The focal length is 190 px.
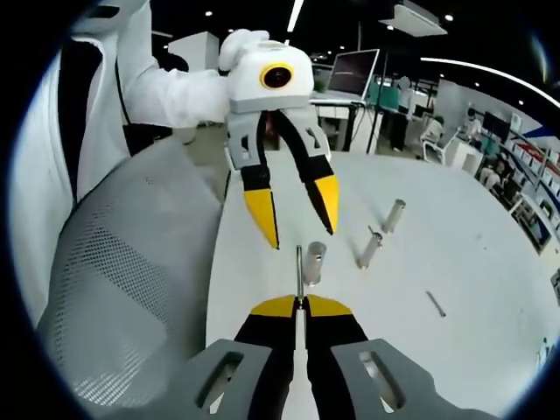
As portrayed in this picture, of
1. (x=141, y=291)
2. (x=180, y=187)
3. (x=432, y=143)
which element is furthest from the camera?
(x=432, y=143)

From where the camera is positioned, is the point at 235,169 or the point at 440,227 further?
the point at 440,227

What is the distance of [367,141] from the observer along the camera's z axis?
6.180 ft

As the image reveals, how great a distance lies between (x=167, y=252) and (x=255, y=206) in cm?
15.9

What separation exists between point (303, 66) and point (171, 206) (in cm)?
23.9

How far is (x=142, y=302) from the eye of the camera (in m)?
0.133

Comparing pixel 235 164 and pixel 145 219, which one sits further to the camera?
pixel 145 219

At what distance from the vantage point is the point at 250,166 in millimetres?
146

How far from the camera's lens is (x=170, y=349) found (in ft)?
0.422

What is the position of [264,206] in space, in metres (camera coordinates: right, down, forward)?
(-0.020, -0.006, 0.142)

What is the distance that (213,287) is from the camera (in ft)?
0.694

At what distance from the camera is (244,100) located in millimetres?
134

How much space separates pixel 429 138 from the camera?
6.798ft

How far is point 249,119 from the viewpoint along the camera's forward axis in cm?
15.3

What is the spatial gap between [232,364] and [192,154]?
3008 millimetres

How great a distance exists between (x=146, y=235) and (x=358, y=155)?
622mm

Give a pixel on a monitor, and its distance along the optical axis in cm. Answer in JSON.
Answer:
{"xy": [354, 75], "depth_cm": 56.8}

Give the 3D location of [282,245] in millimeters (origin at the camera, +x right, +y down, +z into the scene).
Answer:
(-13, 46, 273)
